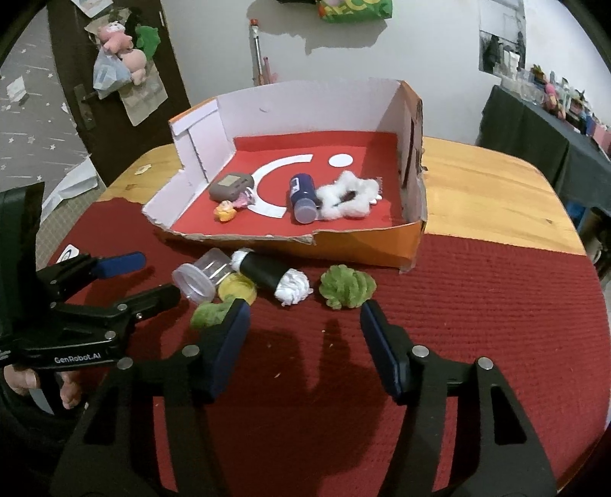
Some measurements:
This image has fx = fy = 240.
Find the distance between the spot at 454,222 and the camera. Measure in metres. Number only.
0.210
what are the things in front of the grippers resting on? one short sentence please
they're on a wooden table partly covered with a dark red ribbed cloth.
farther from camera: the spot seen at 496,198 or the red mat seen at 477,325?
spot seen at 496,198
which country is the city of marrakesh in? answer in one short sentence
marrakesh is in morocco.
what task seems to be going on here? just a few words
sorting small objects into a box
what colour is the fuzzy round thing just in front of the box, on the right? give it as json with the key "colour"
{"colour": "green"}
